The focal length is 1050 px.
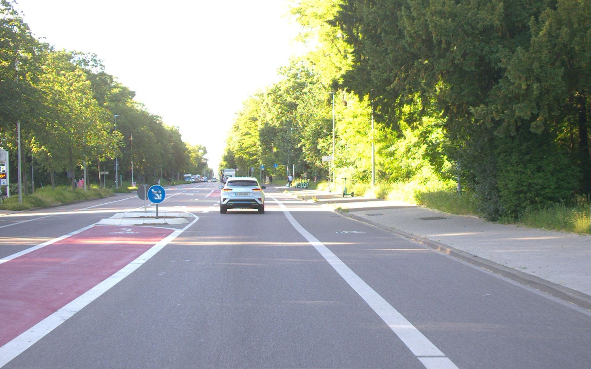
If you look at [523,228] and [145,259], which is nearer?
[145,259]

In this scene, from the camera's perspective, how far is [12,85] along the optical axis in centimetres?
4085

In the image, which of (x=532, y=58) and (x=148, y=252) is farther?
(x=532, y=58)

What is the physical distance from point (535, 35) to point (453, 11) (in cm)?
216

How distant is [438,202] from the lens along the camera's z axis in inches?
1626

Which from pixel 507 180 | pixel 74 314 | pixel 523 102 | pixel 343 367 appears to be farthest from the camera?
pixel 507 180

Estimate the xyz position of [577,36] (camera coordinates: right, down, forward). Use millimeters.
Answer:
(6202, -3135, 23040)

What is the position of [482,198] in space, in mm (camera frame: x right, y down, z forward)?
(6144, 582, 34309)

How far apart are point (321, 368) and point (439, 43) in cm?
1794

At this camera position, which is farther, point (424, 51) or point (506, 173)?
point (506, 173)

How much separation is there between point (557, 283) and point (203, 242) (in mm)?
11125

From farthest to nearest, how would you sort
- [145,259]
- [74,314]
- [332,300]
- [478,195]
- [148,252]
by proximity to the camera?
[478,195] → [148,252] → [145,259] → [332,300] → [74,314]

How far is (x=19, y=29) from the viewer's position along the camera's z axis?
132ft

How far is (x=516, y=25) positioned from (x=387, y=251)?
25.1 ft

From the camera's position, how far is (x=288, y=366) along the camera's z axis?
8308mm

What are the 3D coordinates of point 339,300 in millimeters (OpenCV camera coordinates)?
(560, 1431, 12710)

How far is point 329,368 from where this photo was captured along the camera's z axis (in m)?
8.24

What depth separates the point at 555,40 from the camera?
2294cm

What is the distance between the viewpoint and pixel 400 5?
25.7 meters

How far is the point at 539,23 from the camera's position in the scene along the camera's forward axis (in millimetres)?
23601

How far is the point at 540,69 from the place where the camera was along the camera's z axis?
23436mm

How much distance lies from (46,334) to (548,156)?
773 inches

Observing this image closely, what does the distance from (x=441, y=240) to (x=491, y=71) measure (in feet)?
20.2
